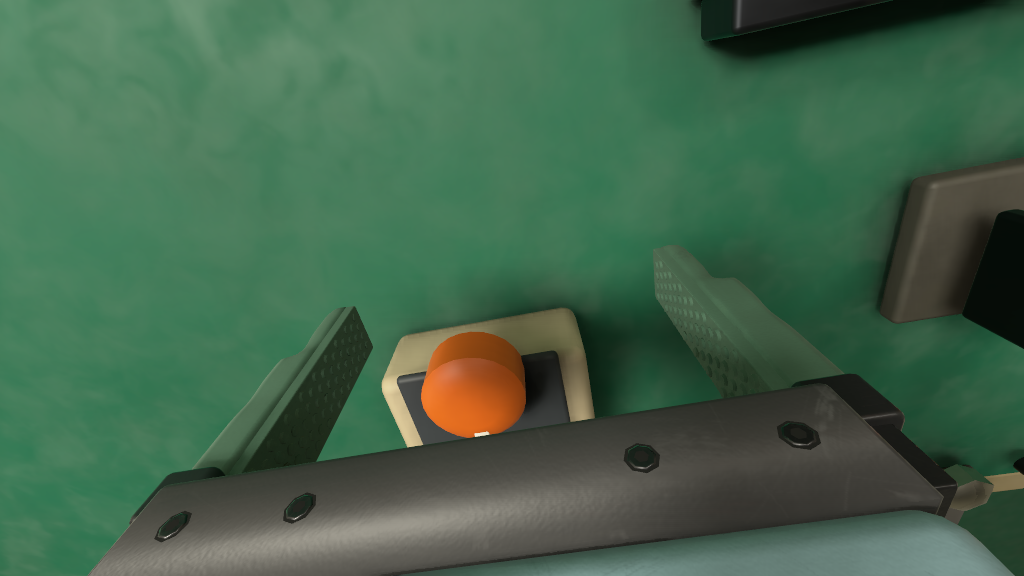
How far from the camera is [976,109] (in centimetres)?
21.4

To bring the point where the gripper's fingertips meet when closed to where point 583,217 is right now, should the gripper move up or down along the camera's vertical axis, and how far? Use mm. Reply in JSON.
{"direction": "up", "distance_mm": 46}

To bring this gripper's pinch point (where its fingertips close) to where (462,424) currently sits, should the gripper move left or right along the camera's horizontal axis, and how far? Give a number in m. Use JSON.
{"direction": "left", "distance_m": 0.022}

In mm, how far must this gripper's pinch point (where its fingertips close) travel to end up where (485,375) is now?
52

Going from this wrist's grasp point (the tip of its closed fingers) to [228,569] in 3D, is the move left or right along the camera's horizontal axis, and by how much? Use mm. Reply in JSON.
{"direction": "left", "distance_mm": 35}

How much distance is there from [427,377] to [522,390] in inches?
1.82

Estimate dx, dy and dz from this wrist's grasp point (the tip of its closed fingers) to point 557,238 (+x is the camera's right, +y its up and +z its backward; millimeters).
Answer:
(30, 35, -94)

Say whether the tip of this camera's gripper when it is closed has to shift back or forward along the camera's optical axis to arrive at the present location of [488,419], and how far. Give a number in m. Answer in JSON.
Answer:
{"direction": "forward", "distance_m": 0.047}

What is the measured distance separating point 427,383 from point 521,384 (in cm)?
4.5

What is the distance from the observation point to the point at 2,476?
34.4 cm

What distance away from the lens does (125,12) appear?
194 millimetres

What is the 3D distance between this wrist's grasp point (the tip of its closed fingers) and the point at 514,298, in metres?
0.11

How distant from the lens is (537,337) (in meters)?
0.24

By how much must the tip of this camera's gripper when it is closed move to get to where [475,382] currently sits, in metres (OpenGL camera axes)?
(-0.014, -0.039, -0.037)

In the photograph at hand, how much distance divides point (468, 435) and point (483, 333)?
5.2cm

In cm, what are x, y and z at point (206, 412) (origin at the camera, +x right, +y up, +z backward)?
(-23.4, -9.5, -31.1)

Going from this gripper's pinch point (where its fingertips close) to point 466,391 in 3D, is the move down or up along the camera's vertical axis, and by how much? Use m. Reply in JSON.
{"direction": "down", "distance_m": 0.044}

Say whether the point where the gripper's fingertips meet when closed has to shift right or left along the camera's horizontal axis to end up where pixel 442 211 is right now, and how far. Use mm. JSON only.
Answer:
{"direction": "left", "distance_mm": 38}

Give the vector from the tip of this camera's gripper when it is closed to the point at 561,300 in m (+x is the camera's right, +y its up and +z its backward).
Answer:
(0.035, -0.003, -0.114)

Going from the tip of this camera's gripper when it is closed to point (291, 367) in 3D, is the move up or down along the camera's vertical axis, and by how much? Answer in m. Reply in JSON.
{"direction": "down", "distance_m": 0.019}
